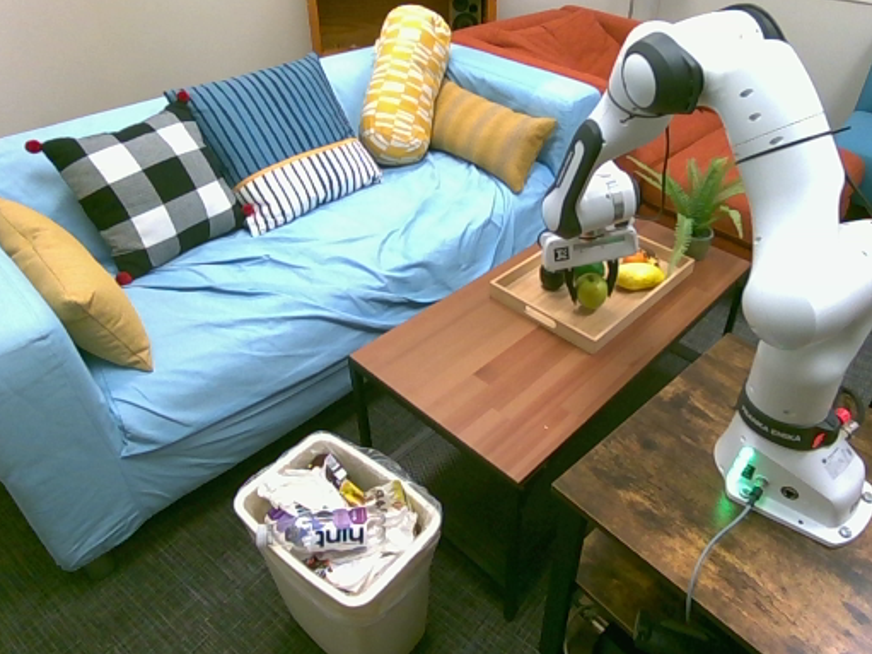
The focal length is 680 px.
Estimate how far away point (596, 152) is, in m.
1.071
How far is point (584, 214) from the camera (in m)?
1.181
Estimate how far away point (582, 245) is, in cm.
137.5
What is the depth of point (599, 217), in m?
1.200
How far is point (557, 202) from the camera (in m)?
1.190
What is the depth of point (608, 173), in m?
1.230
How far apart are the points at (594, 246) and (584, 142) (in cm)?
33.6
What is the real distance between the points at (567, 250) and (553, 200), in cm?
19.9
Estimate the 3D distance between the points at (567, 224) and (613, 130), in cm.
20.0
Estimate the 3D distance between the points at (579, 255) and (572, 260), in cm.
1.7
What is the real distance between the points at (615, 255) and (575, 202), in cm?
28.0
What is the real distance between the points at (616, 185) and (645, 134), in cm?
17.8
